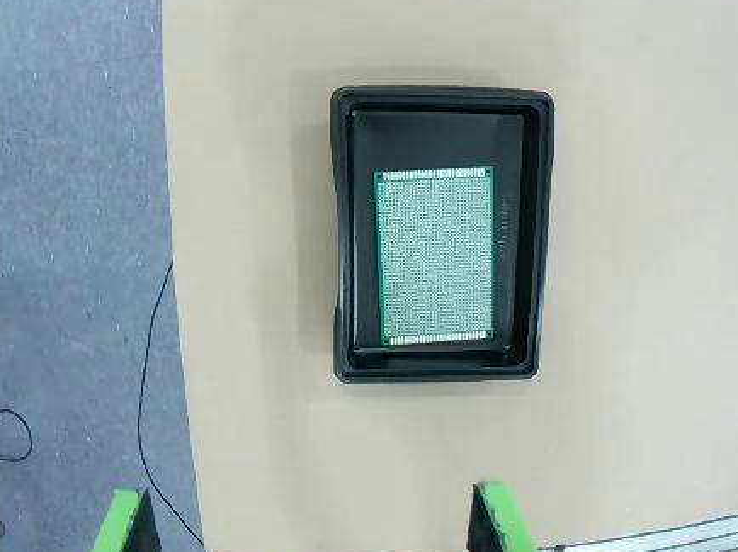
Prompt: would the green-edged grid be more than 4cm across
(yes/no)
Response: Yes

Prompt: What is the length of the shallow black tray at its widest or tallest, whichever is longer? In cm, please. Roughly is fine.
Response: About 19cm

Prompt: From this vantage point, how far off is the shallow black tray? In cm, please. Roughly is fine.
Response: About 38cm

